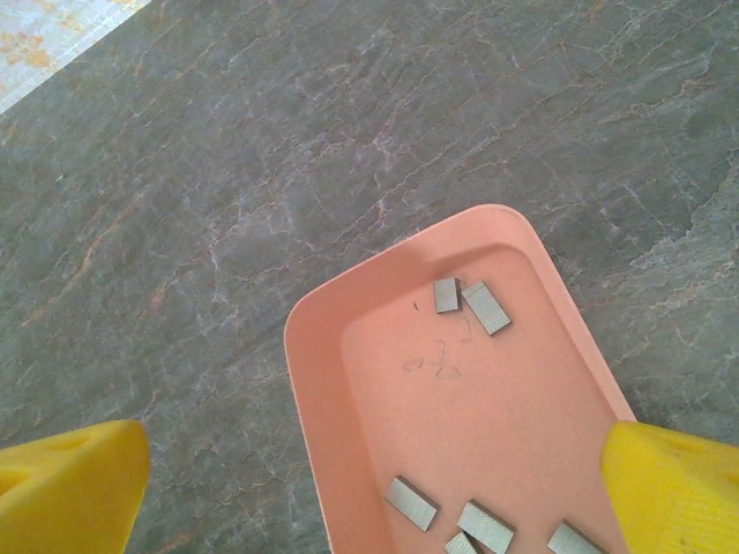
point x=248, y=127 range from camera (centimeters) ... 35.1
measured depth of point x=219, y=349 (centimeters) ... 30.5
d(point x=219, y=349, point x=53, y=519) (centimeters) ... 24.4
